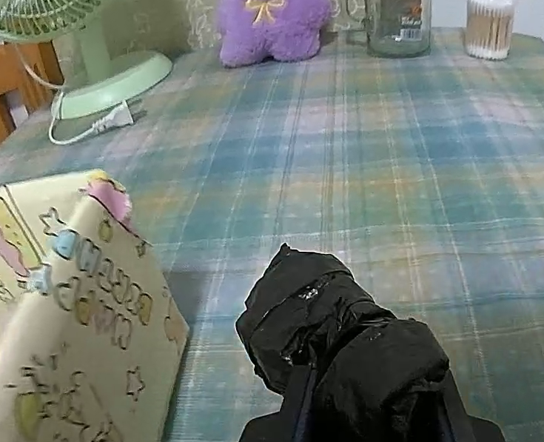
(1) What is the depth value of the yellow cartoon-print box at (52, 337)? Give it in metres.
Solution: 0.119 m.
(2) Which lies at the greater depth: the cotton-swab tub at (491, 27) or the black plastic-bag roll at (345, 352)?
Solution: The cotton-swab tub.
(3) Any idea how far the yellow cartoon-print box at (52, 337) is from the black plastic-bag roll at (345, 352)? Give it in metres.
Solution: 0.084 m.
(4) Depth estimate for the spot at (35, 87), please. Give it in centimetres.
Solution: 64.6 cm.
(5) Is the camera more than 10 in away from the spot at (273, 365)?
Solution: No.
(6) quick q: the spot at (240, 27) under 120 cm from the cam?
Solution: Yes.
